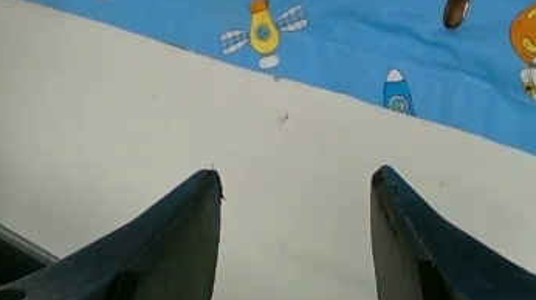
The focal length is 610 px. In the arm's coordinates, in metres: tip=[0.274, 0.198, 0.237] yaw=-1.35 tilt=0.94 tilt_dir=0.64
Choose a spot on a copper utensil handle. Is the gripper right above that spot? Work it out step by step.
Copper utensil handle: pixel (459, 0)
Spot straight below the gripper: (495, 116)
Gap right in the picture ≈ -0.018 m
Gap up in the picture ≈ 0.062 m
Picture right, in the arm's axes = (cos(yaw), sin(yaw)) = (cos(-1.35), sin(-1.35)) = (0.219, -0.976)
Picture up, in the arm's axes = (-sin(yaw), cos(yaw)) = (0.976, 0.219)
Move = gap right × picture right + gap up × picture up = -0.018 × (0.219, -0.976) + 0.062 × (0.976, 0.219) = (0.057, 0.031) m
Goal = tip + move = (0.274, 0.198) + (0.057, 0.031) = (0.331, 0.229) m
Length of the move = √(0.057² + 0.031²) = 0.065 m
Lined up (within 0.02 m)? 0.065 ≥ 0.02, so no
